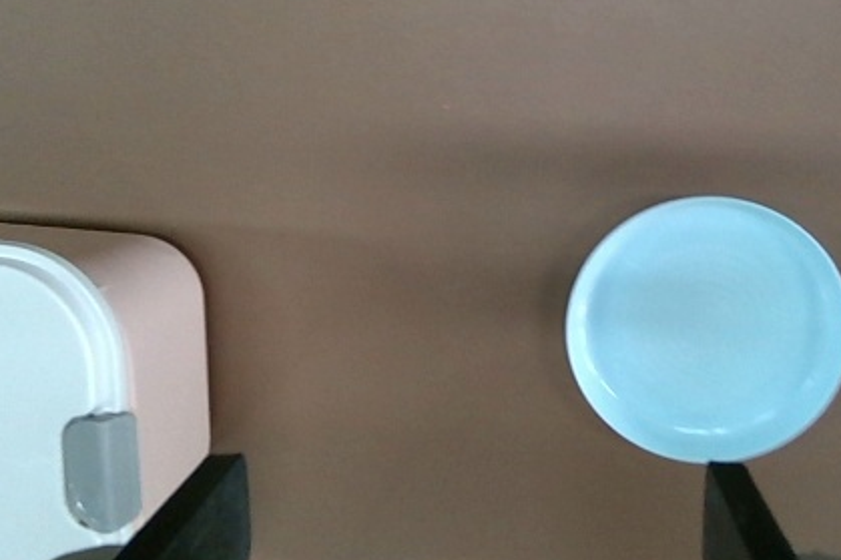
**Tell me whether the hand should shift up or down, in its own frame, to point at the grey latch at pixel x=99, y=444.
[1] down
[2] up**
1

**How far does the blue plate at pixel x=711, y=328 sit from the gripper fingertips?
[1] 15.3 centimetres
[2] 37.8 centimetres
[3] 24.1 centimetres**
2

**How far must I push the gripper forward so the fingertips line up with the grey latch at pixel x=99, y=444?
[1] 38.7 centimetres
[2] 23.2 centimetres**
2

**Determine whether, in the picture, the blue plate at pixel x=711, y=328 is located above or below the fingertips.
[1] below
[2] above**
2

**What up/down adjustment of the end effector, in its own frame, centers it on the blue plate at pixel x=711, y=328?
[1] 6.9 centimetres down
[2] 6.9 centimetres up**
1

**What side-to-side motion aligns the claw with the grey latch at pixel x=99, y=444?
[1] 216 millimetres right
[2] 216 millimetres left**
2

